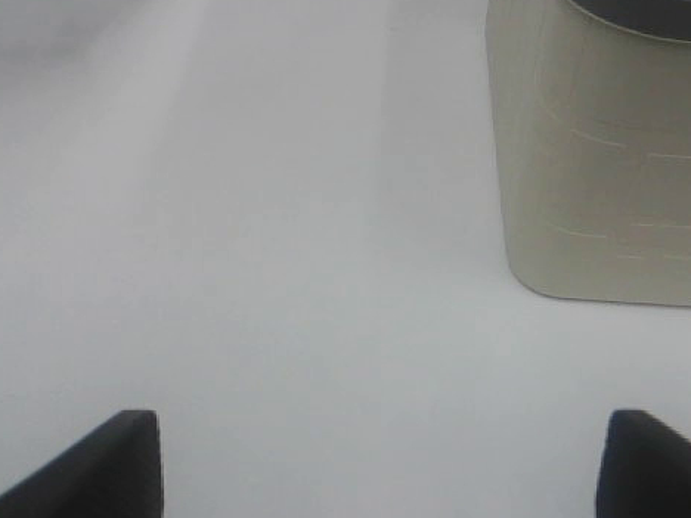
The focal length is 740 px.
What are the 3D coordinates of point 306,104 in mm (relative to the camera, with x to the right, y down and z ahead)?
(-28, -113, 544)

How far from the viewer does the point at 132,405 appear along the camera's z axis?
383 millimetres

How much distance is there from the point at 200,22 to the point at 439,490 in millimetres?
425

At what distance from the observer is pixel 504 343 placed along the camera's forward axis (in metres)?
0.41

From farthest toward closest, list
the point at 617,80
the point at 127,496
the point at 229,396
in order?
the point at 229,396 > the point at 617,80 > the point at 127,496

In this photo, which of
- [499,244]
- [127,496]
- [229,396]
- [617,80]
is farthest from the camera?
[499,244]

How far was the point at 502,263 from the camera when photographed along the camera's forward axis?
0.45m

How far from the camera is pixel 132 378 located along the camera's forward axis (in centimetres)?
39.3

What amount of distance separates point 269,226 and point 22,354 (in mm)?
155

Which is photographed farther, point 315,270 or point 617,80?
point 315,270

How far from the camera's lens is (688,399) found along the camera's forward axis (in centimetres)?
38.9

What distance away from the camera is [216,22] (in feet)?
1.99

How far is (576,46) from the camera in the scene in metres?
0.31

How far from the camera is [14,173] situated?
489 mm

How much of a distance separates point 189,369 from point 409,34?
0.35m

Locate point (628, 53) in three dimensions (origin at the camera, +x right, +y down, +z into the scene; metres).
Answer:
(0.112, -0.082, 0.292)

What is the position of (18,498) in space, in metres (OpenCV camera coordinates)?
(-0.039, 0.028, 0.090)

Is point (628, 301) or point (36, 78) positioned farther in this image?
point (36, 78)

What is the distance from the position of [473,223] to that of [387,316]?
9.4 centimetres

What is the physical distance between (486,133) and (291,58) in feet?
0.54

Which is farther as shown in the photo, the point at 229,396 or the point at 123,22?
the point at 123,22

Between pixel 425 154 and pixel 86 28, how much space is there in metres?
0.29

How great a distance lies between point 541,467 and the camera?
363 mm
